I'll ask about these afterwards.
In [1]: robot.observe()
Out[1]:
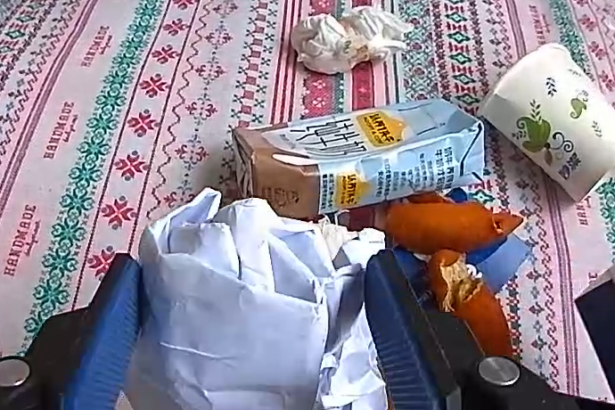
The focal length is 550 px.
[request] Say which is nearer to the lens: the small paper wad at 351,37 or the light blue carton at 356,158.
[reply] The light blue carton.
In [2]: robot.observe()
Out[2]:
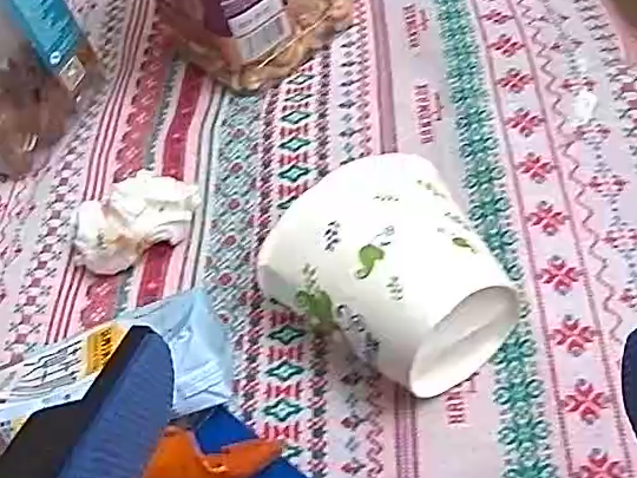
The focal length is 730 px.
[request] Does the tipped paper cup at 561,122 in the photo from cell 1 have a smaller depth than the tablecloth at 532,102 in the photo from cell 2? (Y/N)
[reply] Y.
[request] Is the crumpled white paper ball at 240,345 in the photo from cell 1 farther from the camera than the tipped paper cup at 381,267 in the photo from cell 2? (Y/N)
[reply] N.
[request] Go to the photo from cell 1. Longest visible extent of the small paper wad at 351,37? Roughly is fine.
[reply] About 0.07 m.
